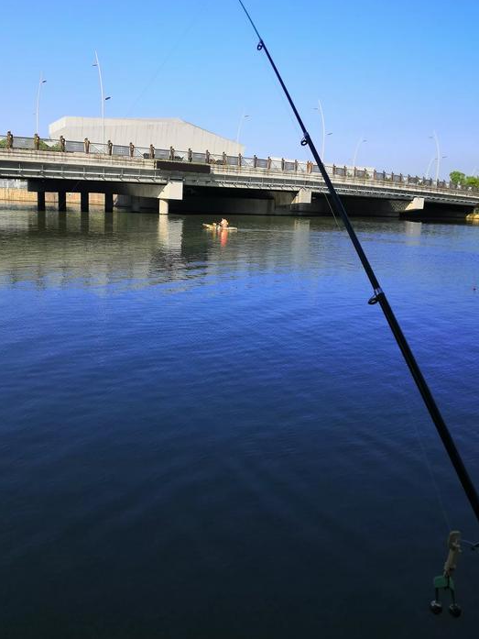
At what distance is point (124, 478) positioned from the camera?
672 centimetres

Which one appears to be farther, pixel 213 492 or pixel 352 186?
pixel 352 186

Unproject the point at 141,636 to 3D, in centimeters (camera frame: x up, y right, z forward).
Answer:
(-234, -73, 451)

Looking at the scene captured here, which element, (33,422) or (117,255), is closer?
(33,422)

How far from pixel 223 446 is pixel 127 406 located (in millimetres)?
1874

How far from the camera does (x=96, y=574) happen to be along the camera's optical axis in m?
5.16

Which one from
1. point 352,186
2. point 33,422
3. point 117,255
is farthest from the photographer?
point 352,186

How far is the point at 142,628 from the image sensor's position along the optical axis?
15.0 ft

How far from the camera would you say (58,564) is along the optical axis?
5261 millimetres

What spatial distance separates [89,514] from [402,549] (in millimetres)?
3034

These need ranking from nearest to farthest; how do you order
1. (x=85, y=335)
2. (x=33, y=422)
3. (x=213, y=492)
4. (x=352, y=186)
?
(x=213, y=492)
(x=33, y=422)
(x=85, y=335)
(x=352, y=186)

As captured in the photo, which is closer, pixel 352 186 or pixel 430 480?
pixel 430 480

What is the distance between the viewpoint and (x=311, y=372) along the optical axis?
35.5ft

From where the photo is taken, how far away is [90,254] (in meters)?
27.0

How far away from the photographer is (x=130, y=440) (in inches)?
302

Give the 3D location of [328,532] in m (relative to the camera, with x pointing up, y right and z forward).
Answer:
(-2.06, 0.86, 5.92)

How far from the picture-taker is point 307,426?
27.7ft

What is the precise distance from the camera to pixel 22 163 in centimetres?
4420

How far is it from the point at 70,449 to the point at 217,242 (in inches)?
1126

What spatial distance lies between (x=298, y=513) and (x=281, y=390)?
3710 millimetres

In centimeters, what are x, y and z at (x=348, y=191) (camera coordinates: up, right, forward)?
(1418, 1203, 6609)

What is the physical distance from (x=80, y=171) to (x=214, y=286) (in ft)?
107

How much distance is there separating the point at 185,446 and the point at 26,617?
10.5 feet
